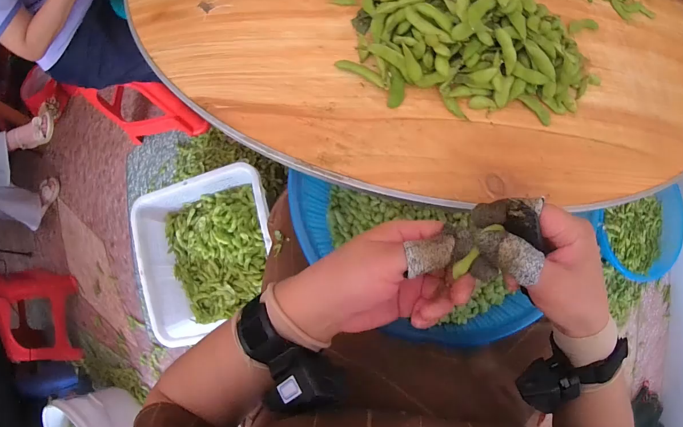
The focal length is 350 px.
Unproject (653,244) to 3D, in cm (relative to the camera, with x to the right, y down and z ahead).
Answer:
(107.3, 13.7, 86.4)

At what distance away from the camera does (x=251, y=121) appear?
0.31 meters

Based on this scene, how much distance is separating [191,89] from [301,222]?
0.671 ft

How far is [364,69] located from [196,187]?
0.63m

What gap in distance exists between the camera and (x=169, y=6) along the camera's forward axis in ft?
1.12

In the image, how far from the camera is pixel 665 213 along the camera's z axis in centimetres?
84.5

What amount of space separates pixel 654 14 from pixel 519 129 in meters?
0.33

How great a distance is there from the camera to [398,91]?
11.50 inches

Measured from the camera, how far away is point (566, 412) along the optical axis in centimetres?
24.9

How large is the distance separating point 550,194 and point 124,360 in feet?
4.70

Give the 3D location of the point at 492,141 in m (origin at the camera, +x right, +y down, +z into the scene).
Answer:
(0.131, -0.062, 0.283)

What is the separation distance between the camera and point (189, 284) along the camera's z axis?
0.87m

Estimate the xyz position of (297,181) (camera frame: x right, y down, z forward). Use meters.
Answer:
(-0.056, -0.039, 0.437)

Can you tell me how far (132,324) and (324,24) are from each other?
1234 millimetres

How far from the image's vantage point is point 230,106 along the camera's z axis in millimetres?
312

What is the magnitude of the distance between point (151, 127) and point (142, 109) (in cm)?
20.1

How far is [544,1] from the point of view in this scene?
0.29 metres

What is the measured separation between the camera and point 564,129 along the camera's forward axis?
10.88 inches
